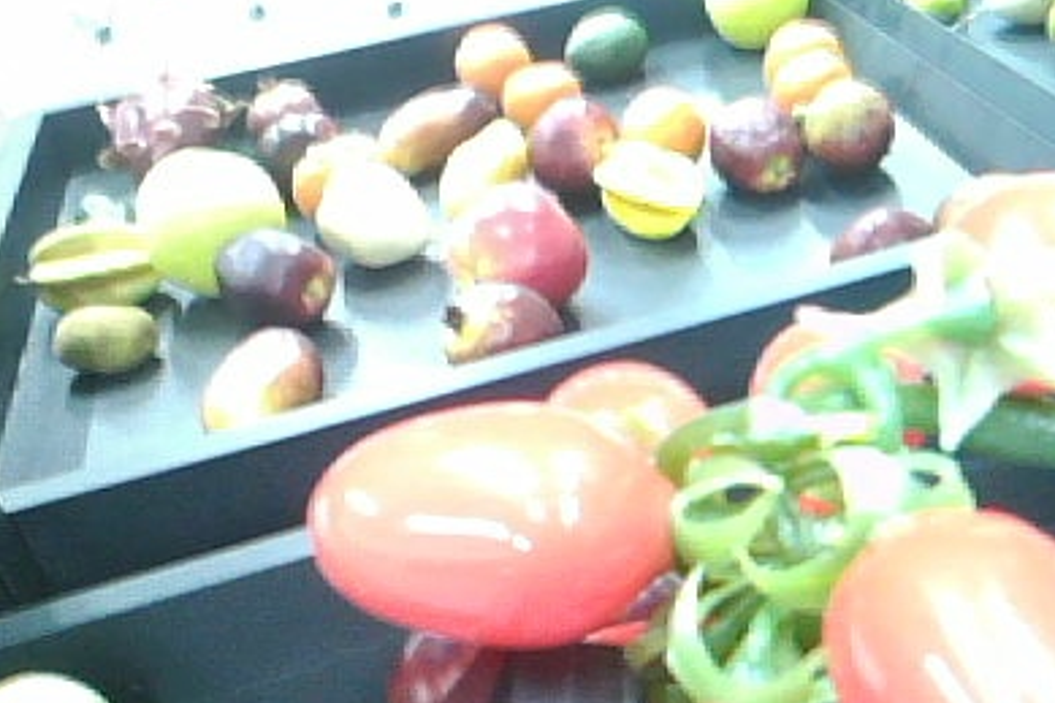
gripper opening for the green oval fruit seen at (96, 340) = 5.1cm
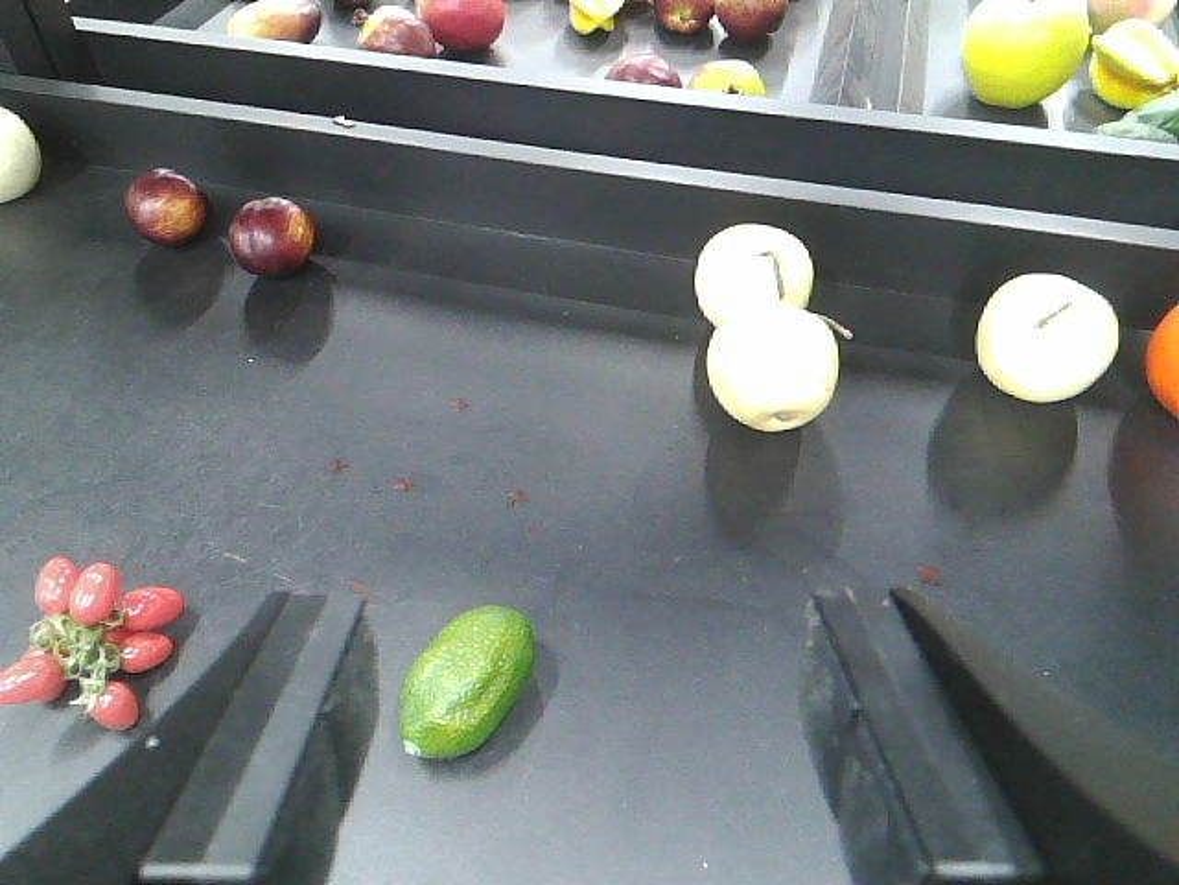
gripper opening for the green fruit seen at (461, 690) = 5.1cm
